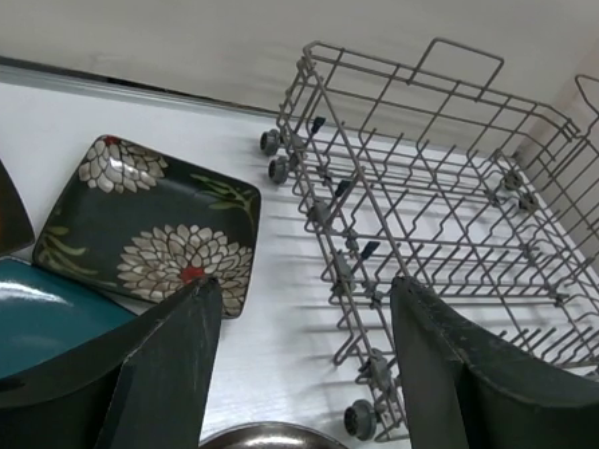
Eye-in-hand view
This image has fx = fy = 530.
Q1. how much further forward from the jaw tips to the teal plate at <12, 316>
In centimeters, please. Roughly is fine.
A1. 12 centimeters

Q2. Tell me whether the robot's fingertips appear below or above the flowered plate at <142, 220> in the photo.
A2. Below

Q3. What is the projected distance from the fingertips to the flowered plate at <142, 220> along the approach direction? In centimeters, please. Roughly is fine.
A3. 26 centimeters

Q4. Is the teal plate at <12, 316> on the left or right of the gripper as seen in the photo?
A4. Left

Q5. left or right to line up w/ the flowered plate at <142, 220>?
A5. Left

